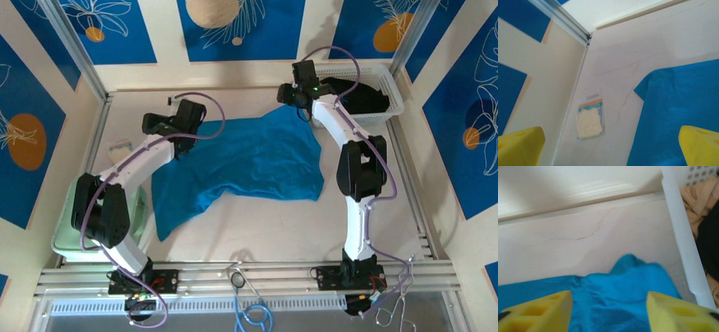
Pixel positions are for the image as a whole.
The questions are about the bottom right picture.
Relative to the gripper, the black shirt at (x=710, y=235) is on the right.
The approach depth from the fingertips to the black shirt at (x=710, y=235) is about 4.6 in.
